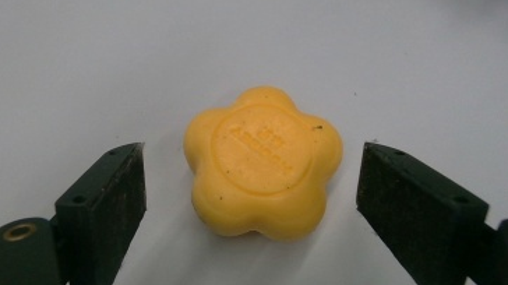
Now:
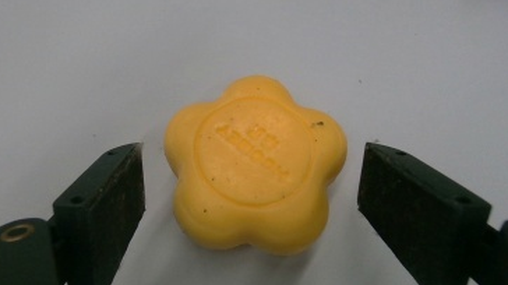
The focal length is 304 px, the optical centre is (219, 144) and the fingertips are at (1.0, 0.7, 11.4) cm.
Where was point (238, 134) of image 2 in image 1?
[249, 135]
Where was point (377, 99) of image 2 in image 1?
[371, 109]
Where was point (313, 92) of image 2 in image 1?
[313, 102]
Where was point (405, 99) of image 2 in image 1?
[396, 109]
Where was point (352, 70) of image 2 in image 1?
[349, 83]
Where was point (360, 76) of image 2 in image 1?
[356, 89]
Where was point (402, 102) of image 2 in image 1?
[394, 112]
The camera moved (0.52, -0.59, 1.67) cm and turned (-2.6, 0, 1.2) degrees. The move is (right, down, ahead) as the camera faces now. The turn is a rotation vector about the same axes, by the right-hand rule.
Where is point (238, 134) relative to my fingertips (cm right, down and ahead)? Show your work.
Match in image 1: (249, 135)
Lens distortion: small
Corrected for the turn = (249, 135) rotated by (2.6, 0, -1.2) degrees = (249, 121)
Disparity in y = 121 - 134 = -13 px
Pixels from centre = 121 - 144 = -23 px
Depth = (focal length × move down - pixels from centre × move ahead) / disparity = (304 × (-0.59) - (-23) × 1.67) / (-13) = (-179.36 - (-38.41)) / (-13) = -140.95 / (-13) = 10.8 cm
Right of the camera = (x - centre x) × depth / focal length = (238 - 219) × 10.8 / 304 = 0.7 cm
Down from the camera = (y - centre y) × depth / focal length = (134 - 144) × 10.8 / 304 = -0.4 cm
Offset = (right, down, depth) - fingertips = (0.7, -0.4, 10.8) - (1.0, 0.7, 11.4) = (-0.3, -1.1, -0.6) cm
Between the fingers? maybe
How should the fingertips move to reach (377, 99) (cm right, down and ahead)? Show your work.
Match in image 1: (371, 109)
Lens distortion: small
Corrected for the turn = (371, 109) rotated by (2.6, 0, -1.2) degrees = (371, 92)
Disparity in y = 92 - 99 = -7 px, too small to triangulate
Estimated depth ≈ 14.3 cm
Right of the camera = (x - centre x) × depth / focal length = (377 - 219) × 14.3 / 304 = 7.4 cm
Down from the camera = (y - centre y) × depth / focal length = (99 - 144) × 14.3 / 304 = -2.1 cm
Offset = (right, down, depth) - fingertips = (7.4, -2.1, 14.3) - (1.0, 0.7, 11.4) = (6.4, -2.8, 2.9) cm
Between the fingers? no
